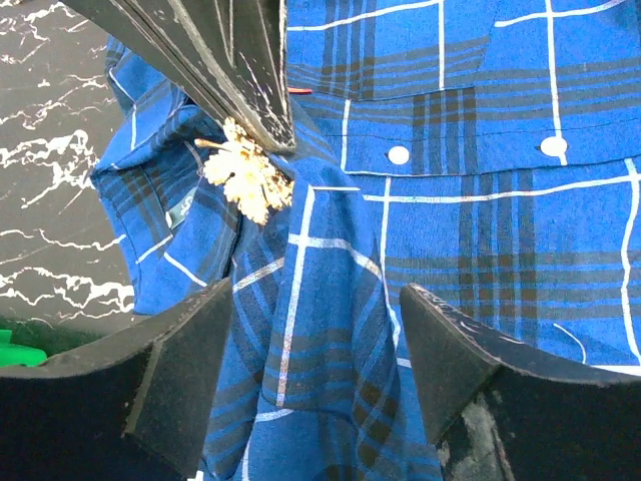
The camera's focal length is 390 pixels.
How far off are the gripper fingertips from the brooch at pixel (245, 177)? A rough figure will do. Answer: Roughly 5 centimeters
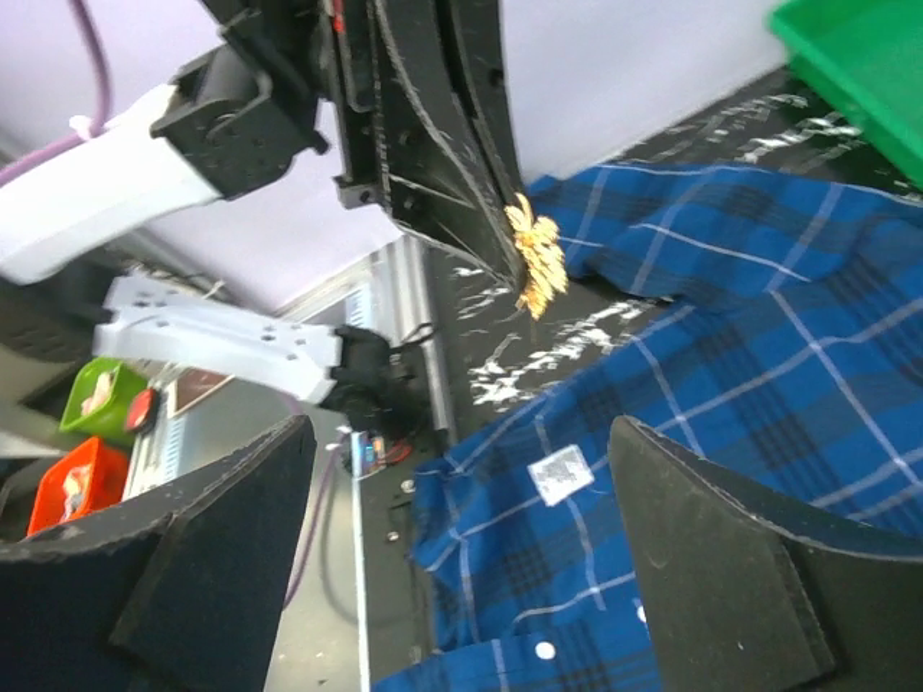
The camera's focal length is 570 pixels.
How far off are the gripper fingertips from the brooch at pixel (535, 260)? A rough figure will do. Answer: Roughly 8 centimeters
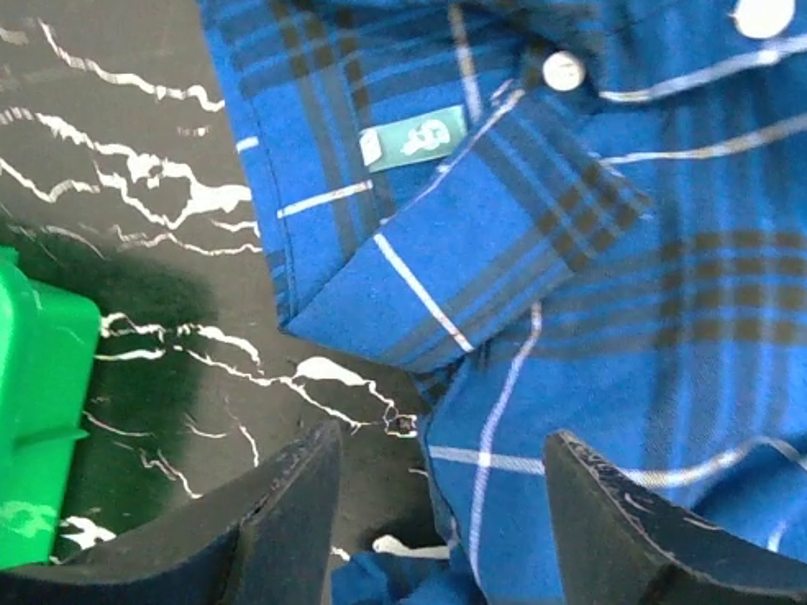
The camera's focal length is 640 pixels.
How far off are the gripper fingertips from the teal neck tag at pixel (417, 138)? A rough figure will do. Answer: Roughly 12 centimeters
